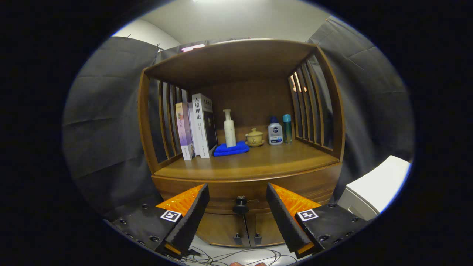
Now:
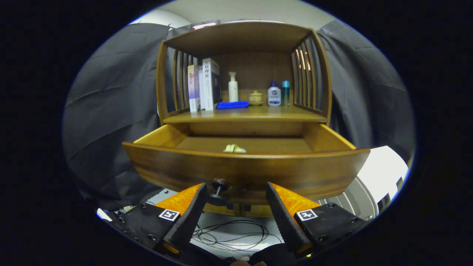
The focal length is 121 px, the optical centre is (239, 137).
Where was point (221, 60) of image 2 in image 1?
[213, 93]
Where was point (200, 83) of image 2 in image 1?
[191, 125]
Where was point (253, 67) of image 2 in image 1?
[248, 100]
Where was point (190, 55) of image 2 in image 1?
[178, 87]
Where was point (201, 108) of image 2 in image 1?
[196, 155]
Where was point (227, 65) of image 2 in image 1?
[220, 98]
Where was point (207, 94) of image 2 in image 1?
[200, 140]
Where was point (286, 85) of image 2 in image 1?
[287, 119]
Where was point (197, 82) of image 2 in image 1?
[187, 124]
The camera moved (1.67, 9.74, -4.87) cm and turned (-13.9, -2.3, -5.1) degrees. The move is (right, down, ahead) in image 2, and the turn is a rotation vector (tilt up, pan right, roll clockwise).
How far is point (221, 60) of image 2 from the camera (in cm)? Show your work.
Match in image 1: (213, 93)
Lens distortion: too large to triangulate
Estimated depth ≈ 54.5 cm
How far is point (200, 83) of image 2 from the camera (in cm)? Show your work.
Match in image 1: (191, 125)
Lens distortion: too large to triangulate
Estimated depth ≈ 46.2 cm
